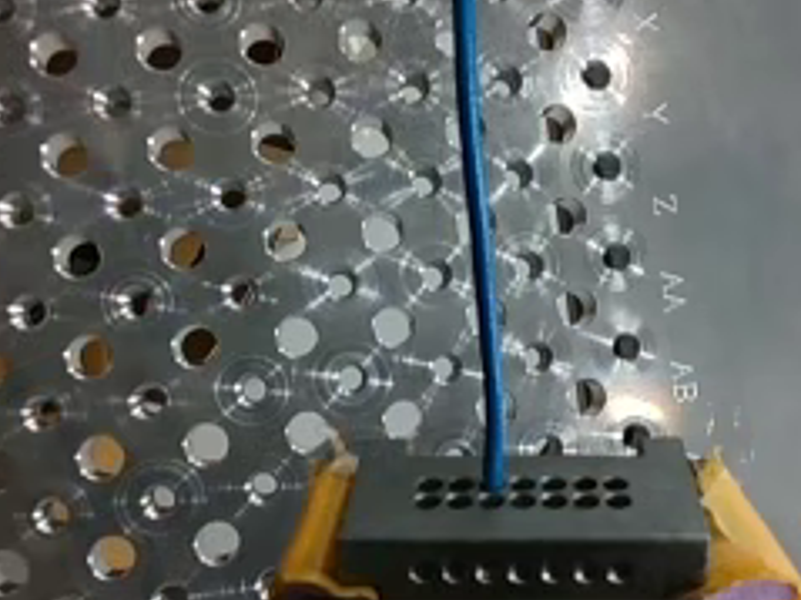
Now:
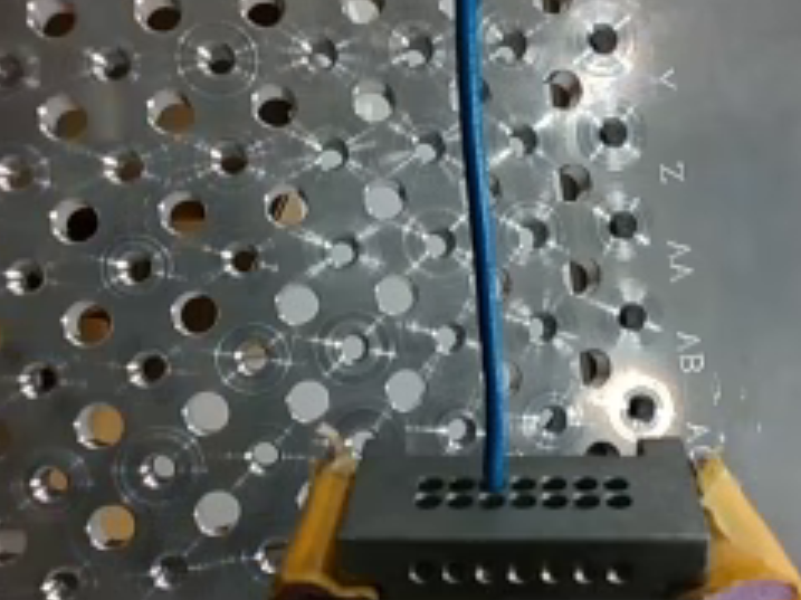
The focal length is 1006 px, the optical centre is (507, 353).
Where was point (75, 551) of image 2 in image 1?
[77, 581]
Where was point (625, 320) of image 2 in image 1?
[619, 350]
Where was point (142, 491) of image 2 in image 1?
[143, 521]
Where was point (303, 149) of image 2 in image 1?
[301, 185]
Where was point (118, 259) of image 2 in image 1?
[120, 294]
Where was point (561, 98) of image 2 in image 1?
[556, 132]
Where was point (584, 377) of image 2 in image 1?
[580, 406]
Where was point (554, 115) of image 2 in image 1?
[549, 149]
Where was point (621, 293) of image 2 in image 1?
[615, 324]
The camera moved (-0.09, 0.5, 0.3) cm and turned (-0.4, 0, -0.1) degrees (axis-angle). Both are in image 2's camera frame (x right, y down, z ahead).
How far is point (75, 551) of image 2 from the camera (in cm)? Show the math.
Same point in image 1: (77, 581)
Lens distortion: small
With the camera's turn undone = (77, 581) rotated by (0.4, 0, 0.1) degrees = (77, 573)
Disparity in y = 573 − 551 = 22 px
Pixels from centre = 573 − 353 = 220 px
Depth = (focal length × move down − pixels from centre × move ahead) ÷ disparity = (1006 × 0.5 − 220 × 0.3) ÷ 22 = (503 − 66) ÷ 22 = 437 ÷ 22 = 19.9 cm
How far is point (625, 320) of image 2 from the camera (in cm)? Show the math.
Same point in image 1: (619, 350)
Lens distortion: small
With the camera's turn undone = (619, 350) rotated by (0.4, 0, 0.1) degrees = (619, 343)
Disparity in y = 343 − 320 = 23 px
Pixels from centre = 343 − 353 = -10 px
Depth = (focal length × move down − pixels from centre × move ahead) ÷ disparity = (1006 × 0.5 − (-10) × 0.3) ÷ 23 = (503 − (-3)) ÷ 23 = 506 ÷ 23 = 22.0 cm
